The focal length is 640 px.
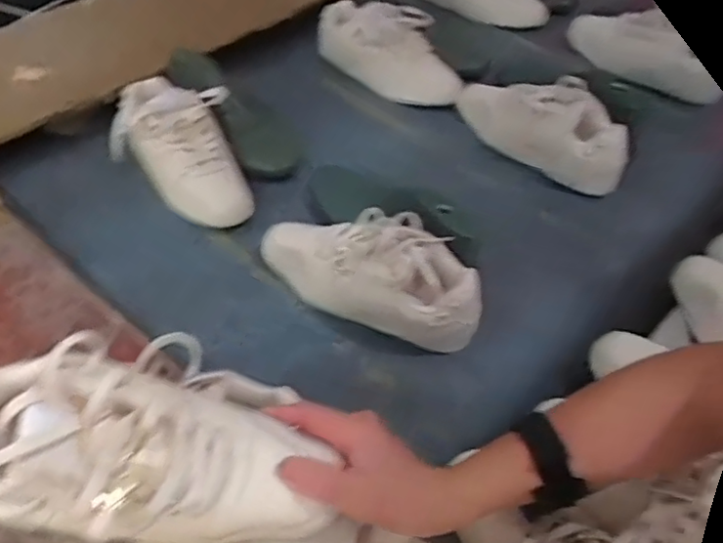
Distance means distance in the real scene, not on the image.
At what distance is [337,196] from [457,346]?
0.326 m

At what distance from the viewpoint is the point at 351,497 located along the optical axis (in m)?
0.404

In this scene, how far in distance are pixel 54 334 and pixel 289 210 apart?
1.035ft

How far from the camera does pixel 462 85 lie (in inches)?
40.28

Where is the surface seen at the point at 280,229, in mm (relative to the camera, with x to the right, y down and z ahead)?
(-96, -50, 757)

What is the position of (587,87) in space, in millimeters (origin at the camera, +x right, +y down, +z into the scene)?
(317, -258, 896)

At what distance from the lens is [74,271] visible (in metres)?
0.716

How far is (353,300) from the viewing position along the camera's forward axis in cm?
68.1

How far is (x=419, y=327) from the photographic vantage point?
668 mm

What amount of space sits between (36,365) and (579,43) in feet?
3.409

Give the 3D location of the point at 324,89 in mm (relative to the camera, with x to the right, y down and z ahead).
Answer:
(-60, -301, 1053)

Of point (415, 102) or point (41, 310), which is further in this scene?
point (415, 102)

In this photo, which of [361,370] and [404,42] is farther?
[404,42]

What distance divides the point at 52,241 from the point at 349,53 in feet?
1.776

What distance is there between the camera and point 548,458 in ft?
1.402

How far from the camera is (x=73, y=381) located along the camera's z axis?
375 mm

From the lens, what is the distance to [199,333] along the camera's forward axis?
0.702m

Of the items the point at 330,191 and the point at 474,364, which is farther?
the point at 330,191

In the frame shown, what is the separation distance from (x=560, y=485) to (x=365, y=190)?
0.565 meters

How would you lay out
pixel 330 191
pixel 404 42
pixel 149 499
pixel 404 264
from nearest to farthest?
pixel 149 499
pixel 404 264
pixel 330 191
pixel 404 42

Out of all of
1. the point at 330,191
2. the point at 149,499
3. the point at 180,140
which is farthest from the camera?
the point at 330,191

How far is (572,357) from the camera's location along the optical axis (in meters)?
0.688

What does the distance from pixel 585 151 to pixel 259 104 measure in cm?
46.6
